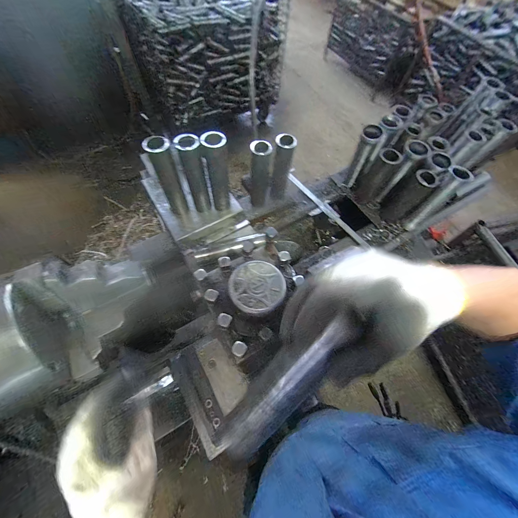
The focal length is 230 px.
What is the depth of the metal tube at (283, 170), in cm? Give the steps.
Opposite edges: (286, 133), (280, 199)
Real span ~ 17.7 cm
Apparent span = sqrt((286 - 280)**2 + (199 - 133)**2) = 66 px
Depth = focal length * real span / apparent span = 230 * 17.7 / 66 = 61.7 cm
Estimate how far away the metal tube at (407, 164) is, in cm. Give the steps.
Opposite edges: (423, 141), (375, 203)
Real span ~ 22.3 cm
Apparent span = sqrt((423 - 375)**2 + (203 - 141)**2) = 78 px
Depth = focal length * real span / apparent span = 230 * 22.3 / 78 = 65.8 cm
